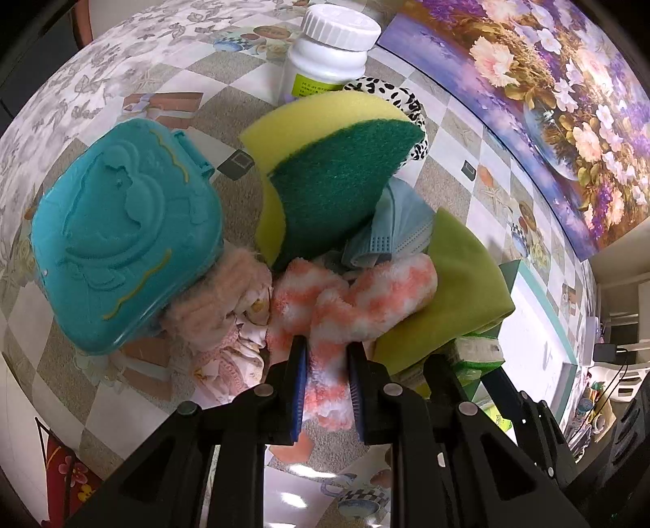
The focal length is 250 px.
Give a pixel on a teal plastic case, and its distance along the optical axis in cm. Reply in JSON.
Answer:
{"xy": [121, 240], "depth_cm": 5.8}

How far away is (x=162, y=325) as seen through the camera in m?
0.091

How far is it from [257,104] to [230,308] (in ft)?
0.593

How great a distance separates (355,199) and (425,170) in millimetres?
147

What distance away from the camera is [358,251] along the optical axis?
0.143 metres

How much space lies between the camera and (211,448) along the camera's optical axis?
6.3 centimetres

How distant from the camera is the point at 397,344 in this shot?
0.415ft

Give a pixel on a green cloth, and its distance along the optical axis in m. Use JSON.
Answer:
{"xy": [459, 293], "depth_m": 0.125}

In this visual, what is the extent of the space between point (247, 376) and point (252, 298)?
0.050 m

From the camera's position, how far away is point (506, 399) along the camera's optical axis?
0.117 meters

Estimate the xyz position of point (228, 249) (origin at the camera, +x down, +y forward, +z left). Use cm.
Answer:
(-1.2, 9.2, 3.8)

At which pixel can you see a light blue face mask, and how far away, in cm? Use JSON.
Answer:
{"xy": [389, 235], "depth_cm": 13.7}

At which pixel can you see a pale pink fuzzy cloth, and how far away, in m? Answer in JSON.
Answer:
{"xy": [219, 308], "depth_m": 0.090}

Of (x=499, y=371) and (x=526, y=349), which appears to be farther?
(x=526, y=349)

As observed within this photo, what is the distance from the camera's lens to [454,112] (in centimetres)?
24.9

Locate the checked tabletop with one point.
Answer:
(134,73)

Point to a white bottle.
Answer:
(329, 53)

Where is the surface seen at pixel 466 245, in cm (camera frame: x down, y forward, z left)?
(-2.1, 14.0, -9.1)

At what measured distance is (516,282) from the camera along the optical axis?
215 millimetres

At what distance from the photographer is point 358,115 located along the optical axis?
7.1cm

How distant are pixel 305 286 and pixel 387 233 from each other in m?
0.056

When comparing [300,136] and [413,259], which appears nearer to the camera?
[300,136]
